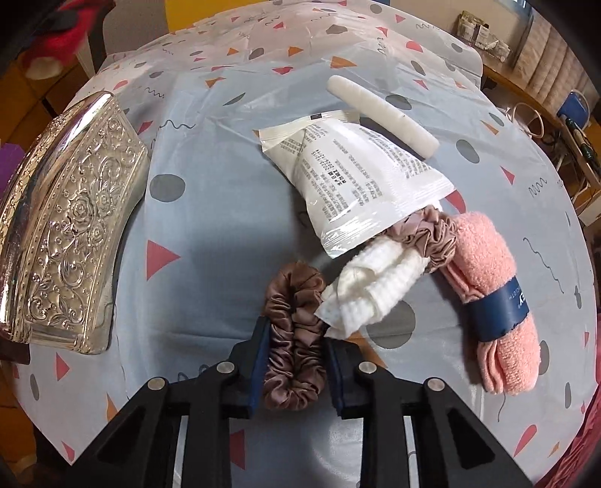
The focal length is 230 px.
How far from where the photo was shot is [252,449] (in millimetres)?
100

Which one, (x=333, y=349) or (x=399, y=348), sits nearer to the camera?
(x=333, y=349)

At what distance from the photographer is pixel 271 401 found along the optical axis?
93mm

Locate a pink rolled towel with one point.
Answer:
(492,300)

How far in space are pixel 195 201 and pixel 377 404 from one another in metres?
0.164

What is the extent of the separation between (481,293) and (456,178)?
116 mm

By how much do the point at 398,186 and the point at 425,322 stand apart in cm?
8.3

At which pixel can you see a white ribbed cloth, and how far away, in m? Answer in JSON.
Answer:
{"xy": [371, 289], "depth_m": 0.095}

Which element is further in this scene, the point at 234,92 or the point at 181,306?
the point at 234,92

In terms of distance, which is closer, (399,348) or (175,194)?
(399,348)

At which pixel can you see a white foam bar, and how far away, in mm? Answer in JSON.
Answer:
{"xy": [379, 112], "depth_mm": 136}

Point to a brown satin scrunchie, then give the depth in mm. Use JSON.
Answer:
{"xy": [295, 330], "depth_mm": 106}

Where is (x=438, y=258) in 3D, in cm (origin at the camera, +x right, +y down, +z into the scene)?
(7.3, -0.2, 10.1)

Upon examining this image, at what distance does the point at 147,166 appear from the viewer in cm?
15.7

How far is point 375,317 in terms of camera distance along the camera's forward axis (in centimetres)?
9.3

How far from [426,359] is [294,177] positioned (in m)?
0.145

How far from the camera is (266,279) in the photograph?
136mm

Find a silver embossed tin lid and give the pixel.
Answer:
(67,233)

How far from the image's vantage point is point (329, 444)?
10.1cm

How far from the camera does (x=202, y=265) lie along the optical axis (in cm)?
13.9

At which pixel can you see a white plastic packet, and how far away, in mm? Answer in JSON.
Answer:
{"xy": [357, 184], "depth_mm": 107}

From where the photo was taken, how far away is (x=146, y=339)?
0.122m

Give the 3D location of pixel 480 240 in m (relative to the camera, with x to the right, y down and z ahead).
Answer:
(0.106, -0.012, 0.100)
